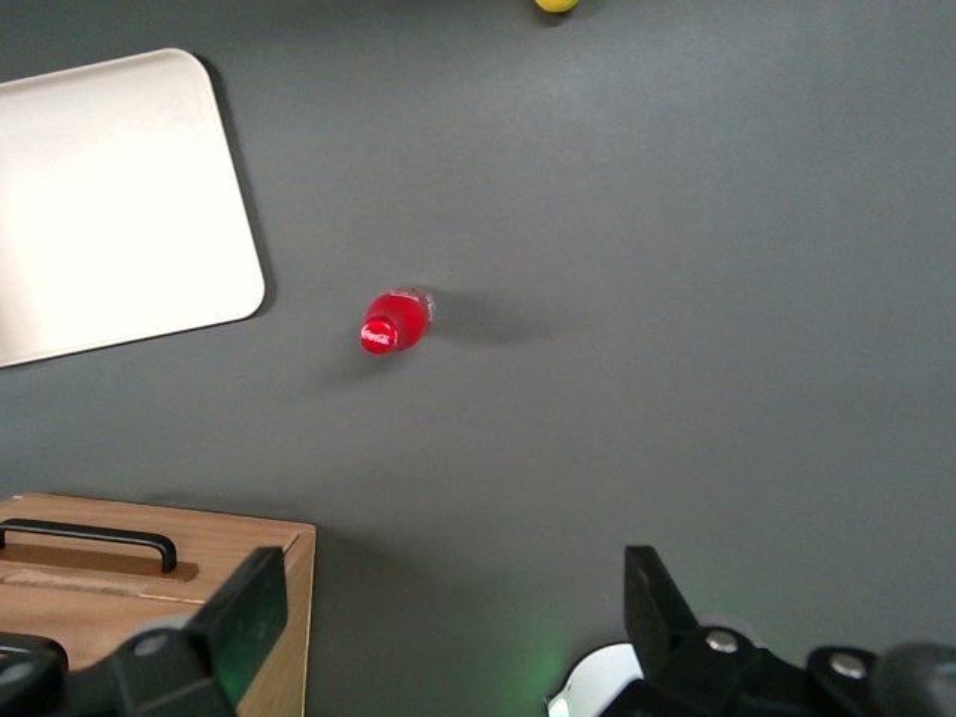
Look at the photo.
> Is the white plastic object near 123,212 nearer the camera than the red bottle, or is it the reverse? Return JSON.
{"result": "red bottle"}
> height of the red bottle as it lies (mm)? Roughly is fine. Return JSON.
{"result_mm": 156}
